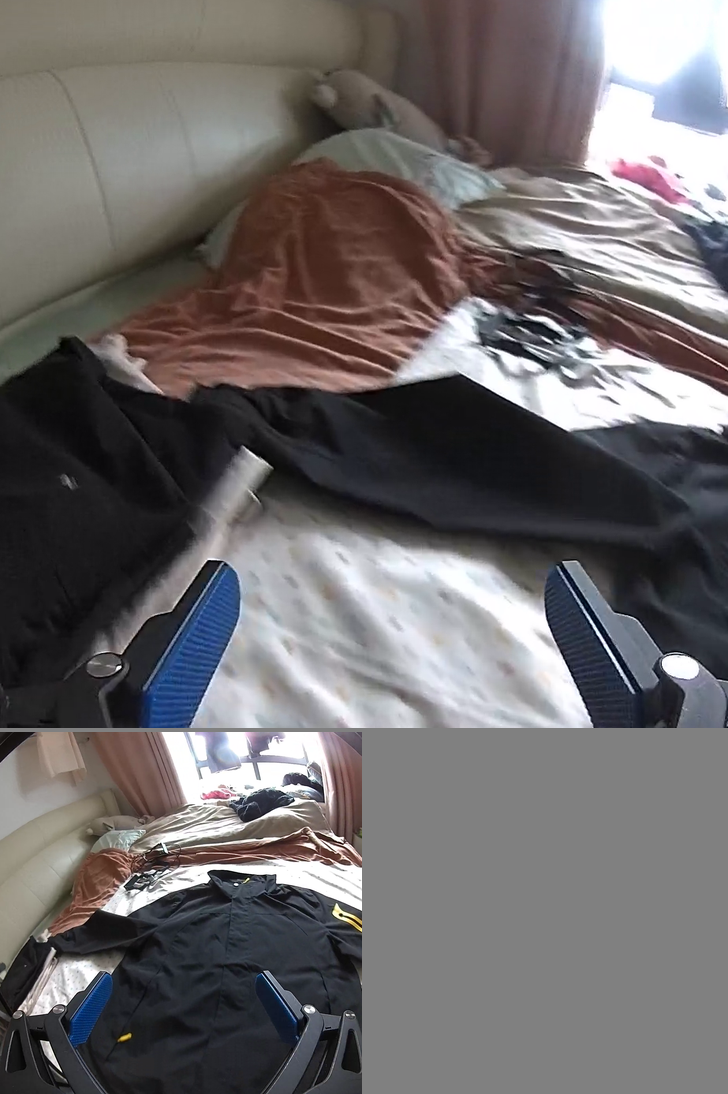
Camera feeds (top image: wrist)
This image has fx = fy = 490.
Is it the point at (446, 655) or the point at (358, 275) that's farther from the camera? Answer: point at (358, 275)
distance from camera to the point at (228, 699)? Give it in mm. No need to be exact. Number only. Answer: 231
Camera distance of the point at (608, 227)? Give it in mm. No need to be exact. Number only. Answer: 1125
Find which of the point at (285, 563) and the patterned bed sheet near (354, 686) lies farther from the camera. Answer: point at (285, 563)
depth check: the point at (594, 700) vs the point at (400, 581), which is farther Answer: point at (400, 581)
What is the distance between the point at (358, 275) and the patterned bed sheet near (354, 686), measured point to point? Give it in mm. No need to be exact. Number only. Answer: 610
